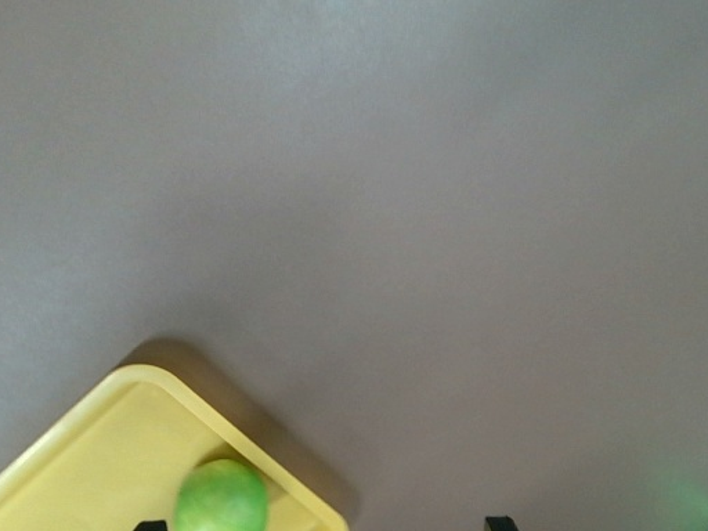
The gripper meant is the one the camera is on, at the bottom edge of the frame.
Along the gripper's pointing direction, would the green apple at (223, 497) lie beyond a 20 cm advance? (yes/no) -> yes
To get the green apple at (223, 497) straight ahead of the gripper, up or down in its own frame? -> Move the gripper down.
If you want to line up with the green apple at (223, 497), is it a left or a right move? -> I'd say left.
